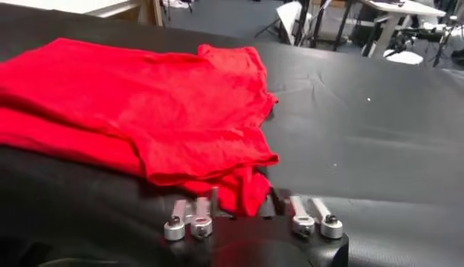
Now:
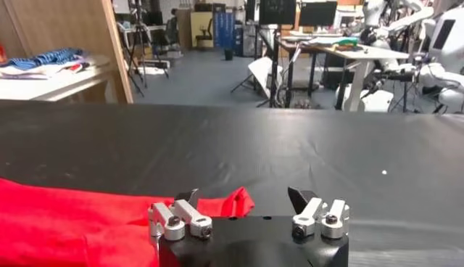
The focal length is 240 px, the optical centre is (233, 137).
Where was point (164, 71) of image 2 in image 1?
[188, 5]
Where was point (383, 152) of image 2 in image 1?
[374, 88]
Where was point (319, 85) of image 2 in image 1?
[347, 39]
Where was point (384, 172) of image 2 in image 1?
[368, 100]
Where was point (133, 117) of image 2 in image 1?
[175, 39]
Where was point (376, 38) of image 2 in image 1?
out of view
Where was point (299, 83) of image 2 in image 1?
[327, 35]
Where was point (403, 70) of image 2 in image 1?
[434, 28]
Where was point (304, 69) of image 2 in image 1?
[336, 20]
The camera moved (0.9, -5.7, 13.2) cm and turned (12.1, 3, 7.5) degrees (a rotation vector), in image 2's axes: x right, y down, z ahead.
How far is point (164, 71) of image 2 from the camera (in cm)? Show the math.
Same point in image 1: (188, 5)
Lens distortion: small
Corrected for the turn = (188, 5) rotated by (-12.1, -3, -7.5) degrees = (167, 71)
Shift in x = 167 - 164 = 3 px, too small to triangulate
Estimated depth ≈ 442.1 cm
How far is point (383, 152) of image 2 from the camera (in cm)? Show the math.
Same point in image 1: (374, 88)
Lens distortion: small
Corrected for the turn = (374, 88) rotated by (-12.1, -3, -7.5) degrees = (350, 124)
Shift in x = 350 - 383 = -33 px
Pixels from centre = 350 - 233 = 117 px
Depth = (focal length · move right - pixels from centre · move ahead) / shift = (240 · 0.9 - 117 · 13.2) / (-33) = (216 - 1544.4) / (-33) = -1328.4 / (-33) = 40.3 cm
